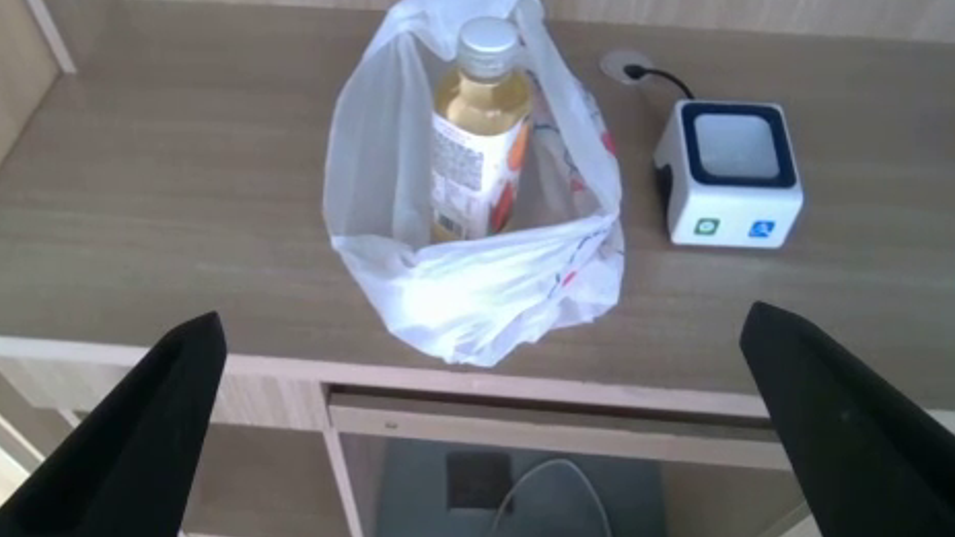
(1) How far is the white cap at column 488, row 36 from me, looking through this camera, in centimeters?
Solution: It's about 42.0 cm away.
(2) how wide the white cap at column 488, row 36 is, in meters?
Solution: Best guess: 0.034 m.
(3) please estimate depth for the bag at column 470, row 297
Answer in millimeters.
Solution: Close to 436 mm.
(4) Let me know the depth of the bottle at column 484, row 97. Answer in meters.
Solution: Approximately 0.439 m.
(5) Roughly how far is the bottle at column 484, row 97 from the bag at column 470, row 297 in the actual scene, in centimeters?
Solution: Somewhere around 12.8 cm.
